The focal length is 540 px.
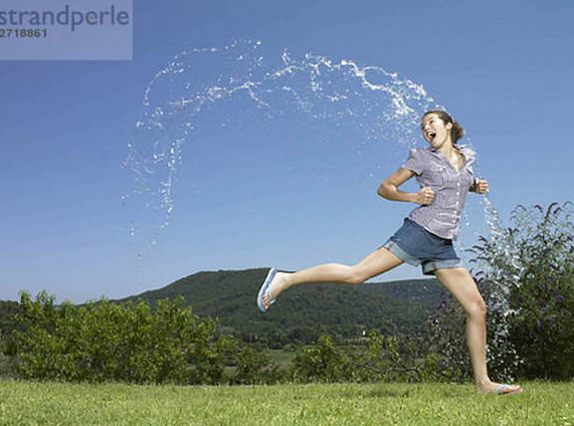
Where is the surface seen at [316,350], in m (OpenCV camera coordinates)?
(0.48, 2.25, 8.83)

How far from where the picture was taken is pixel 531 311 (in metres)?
6.23

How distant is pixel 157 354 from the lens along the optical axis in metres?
7.63

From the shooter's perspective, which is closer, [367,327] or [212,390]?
[212,390]

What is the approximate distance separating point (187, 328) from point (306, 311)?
180 inches

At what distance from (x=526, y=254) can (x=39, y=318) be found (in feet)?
22.4

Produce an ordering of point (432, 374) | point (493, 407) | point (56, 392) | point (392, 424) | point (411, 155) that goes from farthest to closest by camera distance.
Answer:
point (432, 374) > point (56, 392) > point (411, 155) > point (493, 407) > point (392, 424)

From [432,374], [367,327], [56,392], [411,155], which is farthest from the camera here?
[367,327]

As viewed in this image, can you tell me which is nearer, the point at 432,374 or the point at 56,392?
the point at 56,392

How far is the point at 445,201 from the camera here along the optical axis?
434 cm

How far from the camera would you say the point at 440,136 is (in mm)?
4570

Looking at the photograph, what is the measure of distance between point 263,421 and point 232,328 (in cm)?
659

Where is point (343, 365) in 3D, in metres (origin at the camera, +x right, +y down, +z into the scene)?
(0.91, 2.48, 8.74)

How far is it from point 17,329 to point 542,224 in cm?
793

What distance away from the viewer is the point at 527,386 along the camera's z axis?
5394mm

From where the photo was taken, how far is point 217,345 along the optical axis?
8.64m

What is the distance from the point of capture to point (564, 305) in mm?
6205

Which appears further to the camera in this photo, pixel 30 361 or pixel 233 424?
pixel 30 361

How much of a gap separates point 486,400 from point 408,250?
4.15 feet

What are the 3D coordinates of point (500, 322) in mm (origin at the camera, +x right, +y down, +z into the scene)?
(2566, 1314, 6490)

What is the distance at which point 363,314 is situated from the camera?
10.3 m

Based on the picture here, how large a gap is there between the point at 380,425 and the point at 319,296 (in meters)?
9.94

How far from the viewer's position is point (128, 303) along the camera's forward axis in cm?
793
